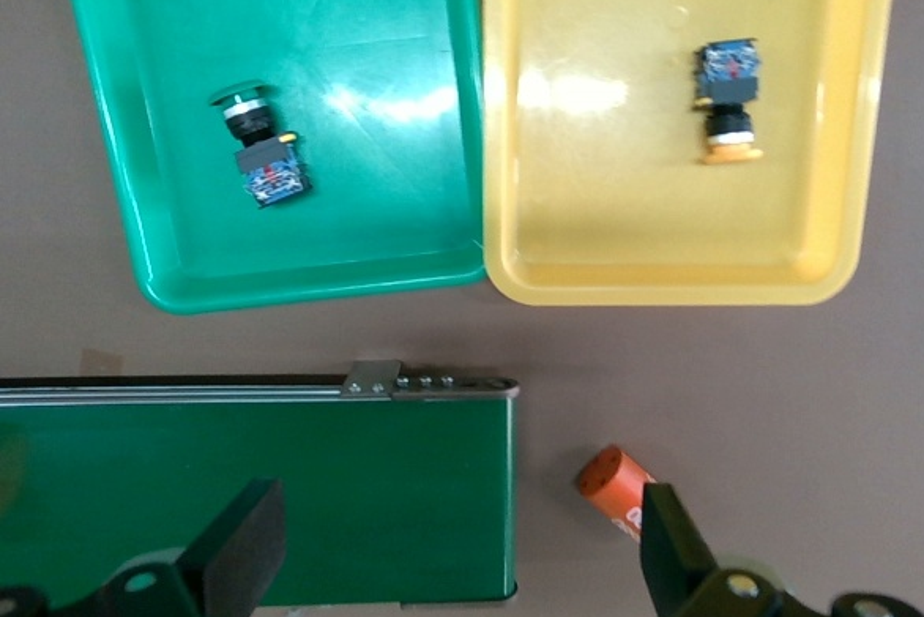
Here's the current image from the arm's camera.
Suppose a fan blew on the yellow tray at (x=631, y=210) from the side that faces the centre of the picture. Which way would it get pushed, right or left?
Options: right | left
right
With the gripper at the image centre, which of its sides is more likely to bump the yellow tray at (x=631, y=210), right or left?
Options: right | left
right
